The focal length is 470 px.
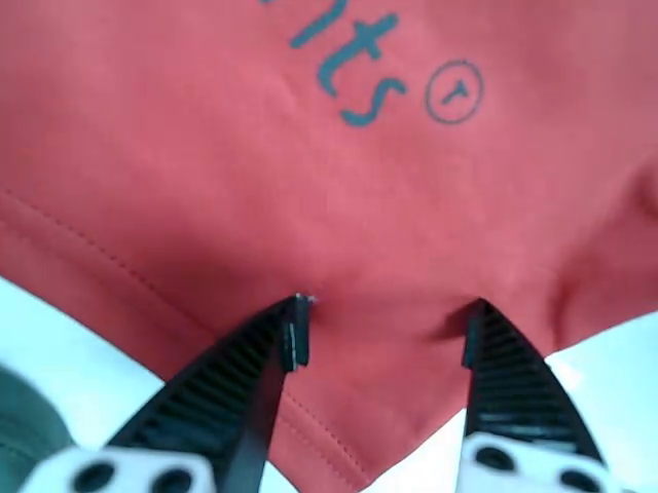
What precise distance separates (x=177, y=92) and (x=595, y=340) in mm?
123

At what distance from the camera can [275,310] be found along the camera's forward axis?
113 mm

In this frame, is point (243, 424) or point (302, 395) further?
point (302, 395)

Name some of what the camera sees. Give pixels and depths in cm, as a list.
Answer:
- red shirt (257, 186): 10.3 cm

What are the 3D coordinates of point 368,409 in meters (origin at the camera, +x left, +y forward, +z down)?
(-0.014, 0.134, 0.048)

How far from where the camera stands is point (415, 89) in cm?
9.6

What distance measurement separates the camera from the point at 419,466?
0.514 ft

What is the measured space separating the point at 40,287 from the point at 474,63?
10.1cm

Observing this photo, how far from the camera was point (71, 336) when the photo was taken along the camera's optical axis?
11.5cm

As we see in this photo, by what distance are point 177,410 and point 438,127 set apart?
78 millimetres

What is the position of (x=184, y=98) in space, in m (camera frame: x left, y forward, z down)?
(0.026, 0.091, -0.028)

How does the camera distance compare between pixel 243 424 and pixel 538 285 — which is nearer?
pixel 243 424

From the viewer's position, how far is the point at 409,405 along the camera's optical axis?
136mm

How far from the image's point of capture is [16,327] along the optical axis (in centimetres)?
11.2

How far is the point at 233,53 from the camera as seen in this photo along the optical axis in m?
0.089

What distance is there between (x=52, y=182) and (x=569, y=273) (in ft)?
0.404

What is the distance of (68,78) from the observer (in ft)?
0.280
